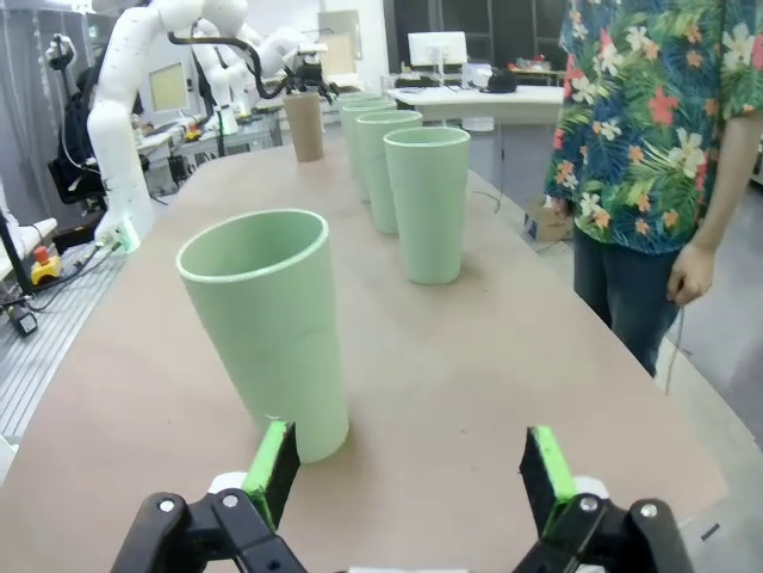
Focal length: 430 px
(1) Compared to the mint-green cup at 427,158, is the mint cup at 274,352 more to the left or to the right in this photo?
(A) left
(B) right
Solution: (A) left
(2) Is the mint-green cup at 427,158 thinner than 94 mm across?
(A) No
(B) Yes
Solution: (B) Yes
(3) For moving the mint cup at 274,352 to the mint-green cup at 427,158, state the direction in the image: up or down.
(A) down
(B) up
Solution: (B) up
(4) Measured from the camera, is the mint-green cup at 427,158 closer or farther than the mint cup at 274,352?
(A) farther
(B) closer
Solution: (A) farther
